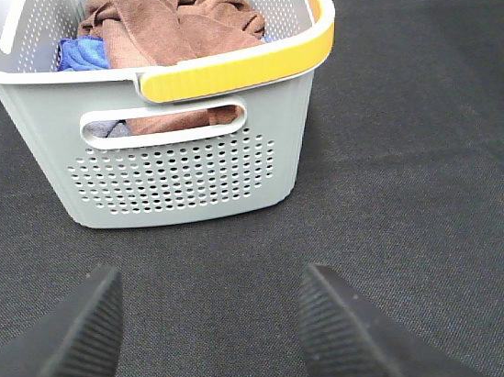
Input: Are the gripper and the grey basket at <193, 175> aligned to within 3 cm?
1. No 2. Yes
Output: 1
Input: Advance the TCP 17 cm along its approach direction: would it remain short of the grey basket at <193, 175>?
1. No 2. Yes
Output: 2
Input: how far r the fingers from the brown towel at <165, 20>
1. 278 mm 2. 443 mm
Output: 2
